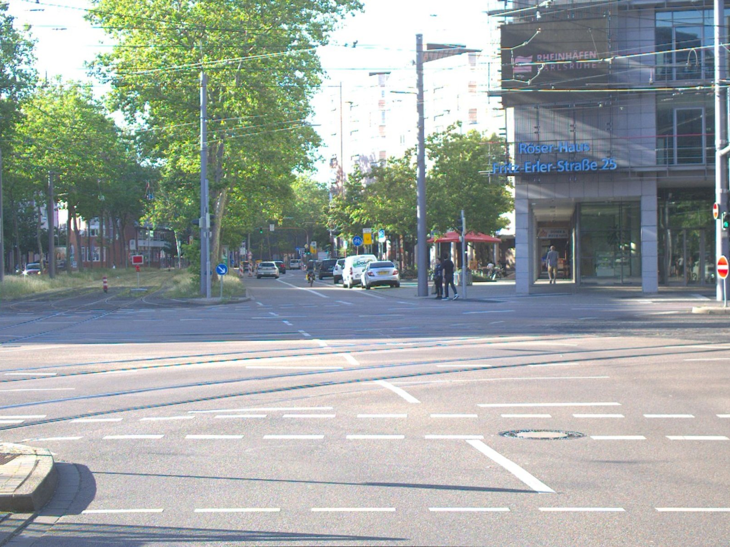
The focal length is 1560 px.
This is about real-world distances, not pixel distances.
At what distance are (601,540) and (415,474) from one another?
2.74 metres

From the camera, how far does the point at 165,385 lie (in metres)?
19.8

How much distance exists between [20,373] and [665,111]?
144 feet

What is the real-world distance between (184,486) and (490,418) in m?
5.20

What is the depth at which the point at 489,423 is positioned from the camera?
48.8 feet

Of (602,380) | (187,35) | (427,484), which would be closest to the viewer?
(427,484)

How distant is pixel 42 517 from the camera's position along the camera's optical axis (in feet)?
31.0

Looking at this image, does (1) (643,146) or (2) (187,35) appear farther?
(2) (187,35)

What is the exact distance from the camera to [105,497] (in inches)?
406

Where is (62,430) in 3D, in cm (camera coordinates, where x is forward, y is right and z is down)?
(1481, -287, 148)

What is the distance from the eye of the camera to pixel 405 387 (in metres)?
19.1

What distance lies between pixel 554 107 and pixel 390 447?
52.0 meters

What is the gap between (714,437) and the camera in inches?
541

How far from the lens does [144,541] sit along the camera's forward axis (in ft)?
28.2

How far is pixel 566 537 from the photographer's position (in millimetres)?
8675

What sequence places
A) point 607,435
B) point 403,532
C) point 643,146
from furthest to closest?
point 643,146, point 607,435, point 403,532

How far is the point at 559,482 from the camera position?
36.2 feet

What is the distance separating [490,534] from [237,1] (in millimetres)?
61365

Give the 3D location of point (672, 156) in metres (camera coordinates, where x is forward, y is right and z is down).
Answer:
(62.27, 12.22, -4.63)

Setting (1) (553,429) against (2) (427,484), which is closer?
(2) (427,484)

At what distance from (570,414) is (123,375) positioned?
7.51 meters

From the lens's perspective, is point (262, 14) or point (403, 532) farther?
point (262, 14)

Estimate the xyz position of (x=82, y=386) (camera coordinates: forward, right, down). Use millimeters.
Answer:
(19611, -3549, 1415)
